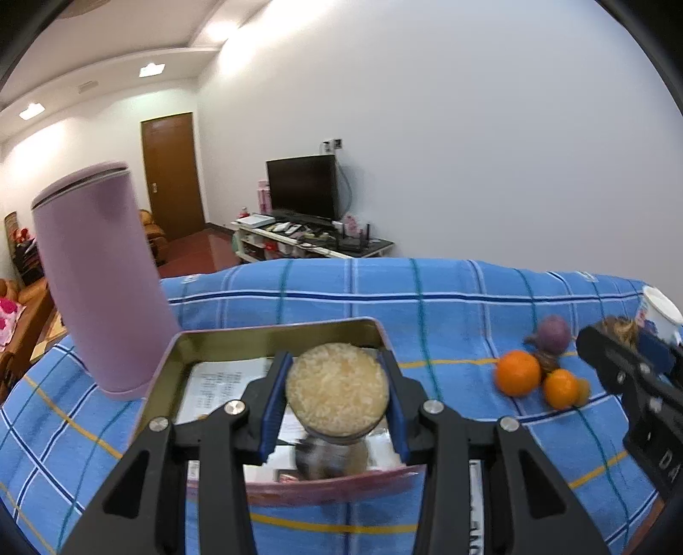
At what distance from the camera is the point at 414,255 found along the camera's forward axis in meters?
1.505

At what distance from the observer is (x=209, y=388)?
0.224 metres

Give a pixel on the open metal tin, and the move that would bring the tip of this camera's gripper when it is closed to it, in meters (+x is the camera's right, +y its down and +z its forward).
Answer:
(273,337), offset (-0.059, 0.009, 0.116)

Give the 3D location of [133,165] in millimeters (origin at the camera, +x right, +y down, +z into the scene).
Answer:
(-2988, -1883, 2670)

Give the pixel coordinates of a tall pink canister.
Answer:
[100,290]

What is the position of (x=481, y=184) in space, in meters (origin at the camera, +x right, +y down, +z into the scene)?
(0.719, -0.527, 1.056)

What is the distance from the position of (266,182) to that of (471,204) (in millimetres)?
1755

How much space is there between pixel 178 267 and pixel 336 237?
6.819 ft

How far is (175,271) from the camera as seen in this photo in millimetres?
2510

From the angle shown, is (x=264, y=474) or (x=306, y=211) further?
(x=306, y=211)

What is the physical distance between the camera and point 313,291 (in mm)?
300

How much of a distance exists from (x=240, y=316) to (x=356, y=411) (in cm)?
24.3

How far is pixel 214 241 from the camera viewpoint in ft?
10.851

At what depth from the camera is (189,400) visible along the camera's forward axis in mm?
208

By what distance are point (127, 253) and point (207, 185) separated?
4103 mm

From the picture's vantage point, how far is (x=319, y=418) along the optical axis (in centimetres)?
8.0

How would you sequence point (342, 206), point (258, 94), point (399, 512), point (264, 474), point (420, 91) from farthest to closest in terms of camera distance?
1. point (258, 94)
2. point (342, 206)
3. point (420, 91)
4. point (264, 474)
5. point (399, 512)

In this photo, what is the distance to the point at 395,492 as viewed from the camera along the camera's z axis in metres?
0.135

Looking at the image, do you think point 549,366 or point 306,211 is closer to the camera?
point 549,366
